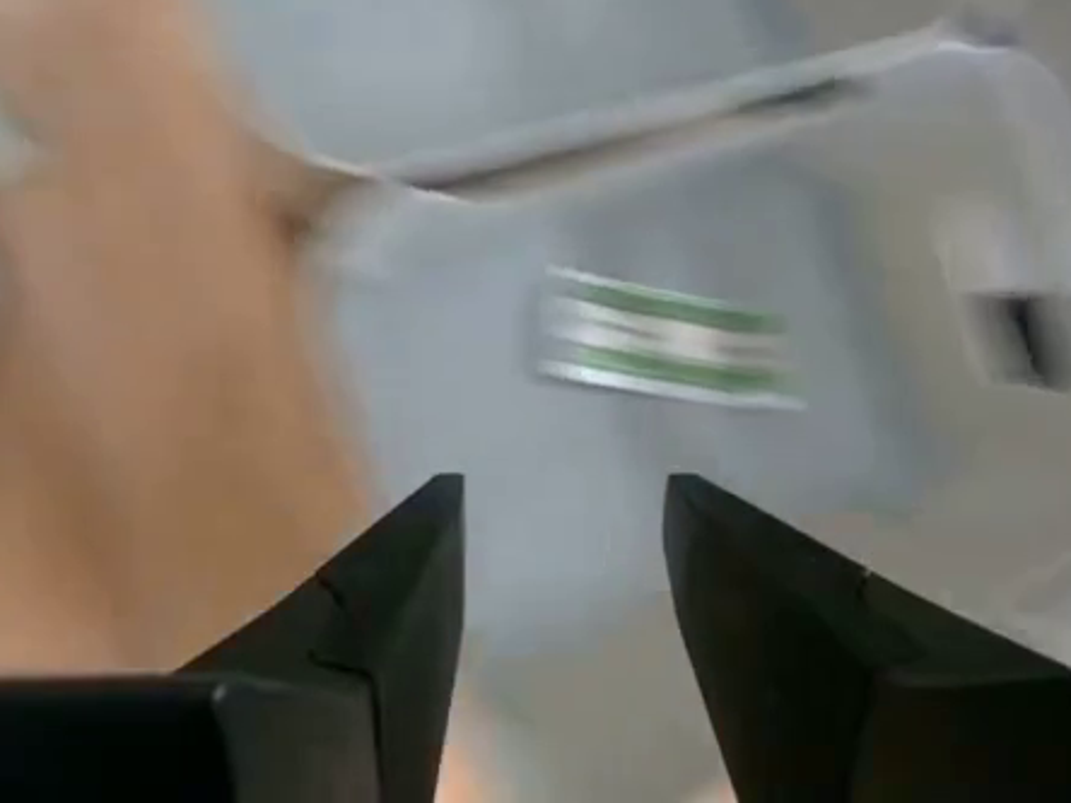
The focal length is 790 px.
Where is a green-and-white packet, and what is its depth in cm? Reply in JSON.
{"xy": [664, 336], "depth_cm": 24.8}
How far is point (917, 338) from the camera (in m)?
0.253
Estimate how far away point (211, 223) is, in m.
0.206
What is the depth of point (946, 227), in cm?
23.2
